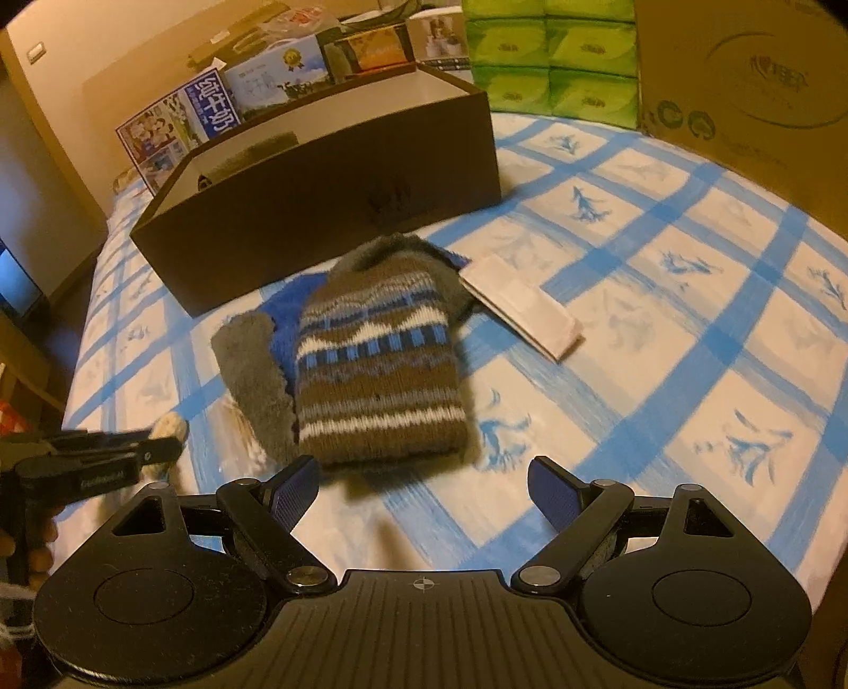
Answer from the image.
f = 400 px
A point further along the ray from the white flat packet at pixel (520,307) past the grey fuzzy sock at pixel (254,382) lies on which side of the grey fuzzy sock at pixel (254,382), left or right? left
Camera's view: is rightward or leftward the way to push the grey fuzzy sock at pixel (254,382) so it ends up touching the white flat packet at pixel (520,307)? rightward
